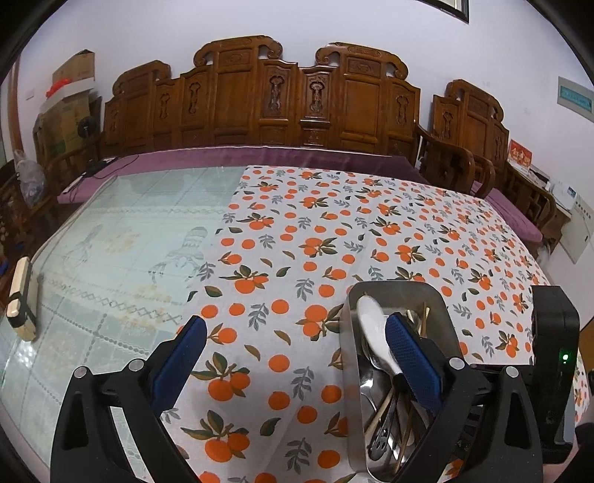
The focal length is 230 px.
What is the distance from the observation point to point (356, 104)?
3.362 ft

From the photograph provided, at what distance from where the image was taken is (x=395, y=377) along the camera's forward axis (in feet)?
0.598

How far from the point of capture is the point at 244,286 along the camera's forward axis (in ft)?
0.981

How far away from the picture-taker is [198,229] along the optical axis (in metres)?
0.392

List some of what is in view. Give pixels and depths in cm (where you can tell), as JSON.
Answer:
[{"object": "white spoon", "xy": [371, 320], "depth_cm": 22.2}, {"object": "carved wooden bench", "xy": [260, 100], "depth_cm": 103.7}, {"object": "tray", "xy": [353, 308], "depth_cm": 23.1}, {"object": "small wooden block", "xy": [20, 297]}]

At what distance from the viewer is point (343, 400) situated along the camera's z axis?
0.195 m

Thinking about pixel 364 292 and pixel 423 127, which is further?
pixel 423 127

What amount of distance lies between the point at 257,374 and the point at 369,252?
25.4cm

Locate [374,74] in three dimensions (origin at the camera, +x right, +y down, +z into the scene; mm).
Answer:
(428, -983, 924)

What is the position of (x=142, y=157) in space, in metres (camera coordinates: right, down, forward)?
(-0.949, -0.585, 1.075)

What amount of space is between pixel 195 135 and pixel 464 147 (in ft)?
5.493

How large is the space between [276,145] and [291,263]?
3.336ft

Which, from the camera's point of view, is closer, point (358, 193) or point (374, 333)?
point (374, 333)

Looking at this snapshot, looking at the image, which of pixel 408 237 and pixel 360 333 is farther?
pixel 408 237

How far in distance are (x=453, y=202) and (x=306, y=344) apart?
0.605 meters

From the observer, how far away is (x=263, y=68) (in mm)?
943

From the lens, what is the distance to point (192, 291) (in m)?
0.283

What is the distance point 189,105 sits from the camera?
3.402ft
